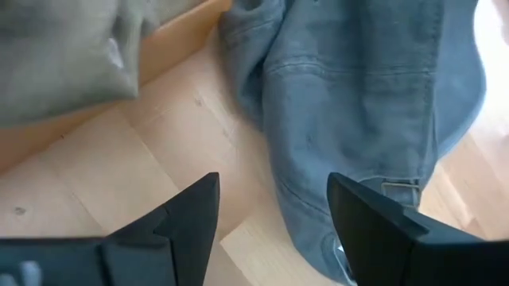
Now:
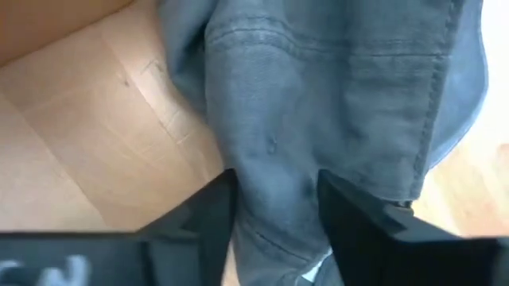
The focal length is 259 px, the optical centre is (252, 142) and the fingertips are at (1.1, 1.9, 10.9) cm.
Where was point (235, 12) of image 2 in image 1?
[286, 53]
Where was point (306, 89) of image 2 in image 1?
[334, 100]
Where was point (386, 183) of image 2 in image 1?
[398, 166]
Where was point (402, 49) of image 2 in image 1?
[402, 70]
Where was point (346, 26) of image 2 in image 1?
[361, 54]
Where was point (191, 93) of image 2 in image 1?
[249, 108]
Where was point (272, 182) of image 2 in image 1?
[312, 167]
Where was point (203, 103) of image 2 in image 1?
[259, 115]
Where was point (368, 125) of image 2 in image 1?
[381, 123]
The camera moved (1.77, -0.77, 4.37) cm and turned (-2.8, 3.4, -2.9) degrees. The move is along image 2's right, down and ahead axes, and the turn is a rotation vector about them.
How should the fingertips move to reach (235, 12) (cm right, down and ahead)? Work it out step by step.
Same point in image 1: (286, 53)
Lens distortion: small
Without the rotation = (286, 53) rotated by (2.8, -3.4, 2.9) degrees = (276, 41)
Shift in x = 276 - 235 = 41 px
Pixels from centre = 276 - 252 = 24 px
Depth = (focal length × move right - pixels from centre × move ahead) / shift = (259 × 1.77 - 24 × 4.37) / 41 = (458.43 - 104.88) / 41 = 353.55 / 41 = 8.6 cm
Right of the camera = (x - centre x) × depth / focal length = (235 - 252) × 8.6 / 259 = -0.6 cm
Down from the camera = (y - centre y) × depth / focal length = (12 - 142) × 8.6 / 259 = -4.3 cm
Offset = (right, down, depth) - fingertips = (-0.6, -4.3, 8.6) - (1.1, 1.9, 10.9) = (-1.7, -6.2, -2.3) cm
If I closed now, would that point be between the fingertips? no
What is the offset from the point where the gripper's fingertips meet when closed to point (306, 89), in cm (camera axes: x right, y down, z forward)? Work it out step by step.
Same point in image 1: (334, 100)
Lens distortion: small
Without the rotation = (334, 100) rotated by (2.8, -3.4, 2.9) degrees = (320, 92)
Shift in x = 320 - 306 = 14 px
Pixels from centre = 320 - 252 = 68 px
Depth = (focal length × move right - pixels from centre × move ahead) / shift = (259 × 1.77 - 68 × 4.37) / 14 = (458.43 - 297.16) / 14 = 161.27 / 14 = 11.5 cm
Right of the camera = (x - centre x) × depth / focal length = (306 - 252) × 11.5 / 259 = 2.4 cm
Down from the camera = (y - centre y) × depth / focal length = (89 - 142) × 11.5 / 259 = -2.4 cm
Offset = (right, down, depth) - fingertips = (2.4, -2.4, 11.5) - (1.1, 1.9, 10.9) = (1.3, -4.3, 0.6) cm
If I closed now, would that point be between the fingertips? no
